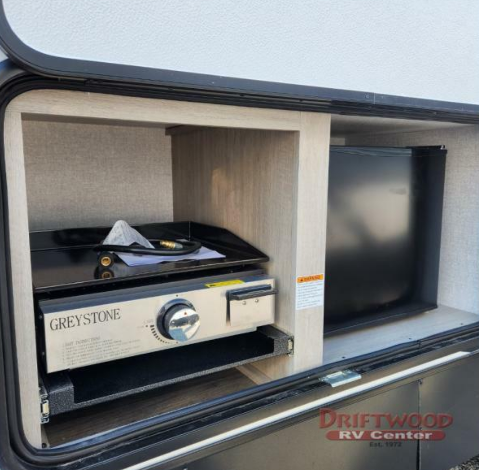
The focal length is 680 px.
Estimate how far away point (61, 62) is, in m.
0.949
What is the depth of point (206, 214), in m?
1.508
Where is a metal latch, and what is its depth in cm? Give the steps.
Location: (341, 378)
Edge pixels: (320, 381), (360, 375)
Span in the image = √((360 - 320)² + (381 - 375)²) = 40 px
True span ≈ 7.6 cm
Distance from the camera = focal length · true span / span in the image = 680 · 7.6 / 40 = 129.2 cm
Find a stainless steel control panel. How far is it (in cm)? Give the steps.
Location: (152, 318)
Edge pixels: (45, 338), (274, 296)
Span in the image = √((274 - 45)² + (338 - 296)²) = 233 px
True span ≈ 38.8 cm
Distance from the camera = focal length · true span / span in the image = 680 · 38.8 / 233 = 113.2 cm
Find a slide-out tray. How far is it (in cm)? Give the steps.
Location: (158, 370)
Edge pixels: (49, 396), (290, 338)
Span in the image = √((290 - 49)² + (396 - 338)²) = 248 px
True span ≈ 44.0 cm
Distance from the camera = focal length · true span / span in the image = 680 · 44.0 / 248 = 120.6 cm
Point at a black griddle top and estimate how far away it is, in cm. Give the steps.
Location: (81, 259)
Edge pixels: (32, 261), (263, 253)
Span in the image = √((263 - 32)² + (261 - 253)²) = 231 px
True span ≈ 45.1 cm
Distance from the camera = focal length · true span / span in the image = 680 · 45.1 / 231 = 132.8 cm
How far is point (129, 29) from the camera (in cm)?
99.2
